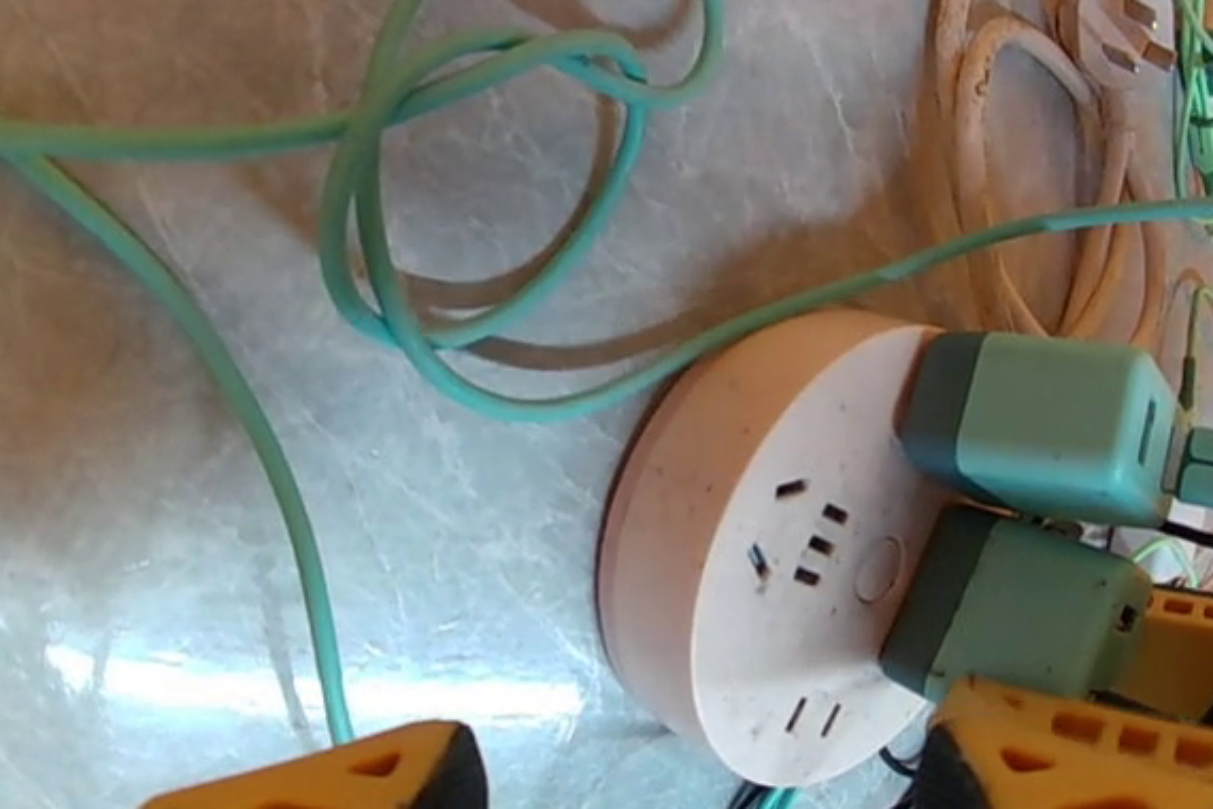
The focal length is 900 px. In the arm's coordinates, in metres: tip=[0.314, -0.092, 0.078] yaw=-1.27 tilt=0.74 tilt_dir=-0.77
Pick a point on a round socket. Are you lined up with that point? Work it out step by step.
Round socket: pixel (762, 558)
Where the gripper would land if lowered vertically: (440, 542)
Offset right in the picture: about 0.042 m
Offset up in the picture: about -0.003 m
Picture right, in the arm's axes = (cos(yaw), sin(yaw)) = (cos(-1.27), sin(-1.27)) = (0.296, -0.955)
Picture up, in the arm's axes = (-sin(yaw), cos(yaw)) = (0.955, 0.296)
Move = offset right * picture right + offset up * picture up = 0.042 * (0.296, -0.955) + (-0.003) * (0.955, 0.296) = (0.010, -0.041) m
Goal = tip + move = (0.314, -0.092) + (0.010, -0.041) = (0.324, -0.133) m
Length of the move = sqrt(0.010^2 + (-0.041)^2) = 0.042 m
Lined up (within 0.02 m)? 0.042 >= 0.02, so no
